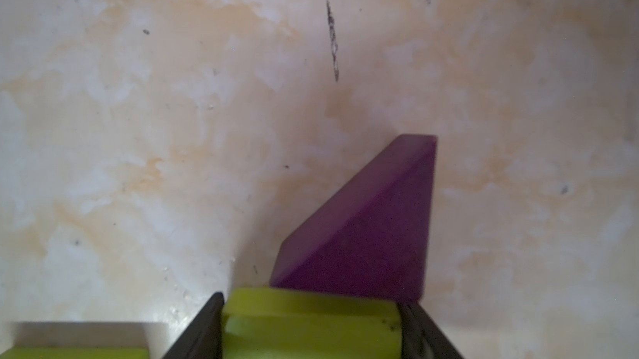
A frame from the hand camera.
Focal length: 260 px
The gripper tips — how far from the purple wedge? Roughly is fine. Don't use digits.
Forty-six millimetres.

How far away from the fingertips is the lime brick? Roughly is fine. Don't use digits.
Twelve millimetres.

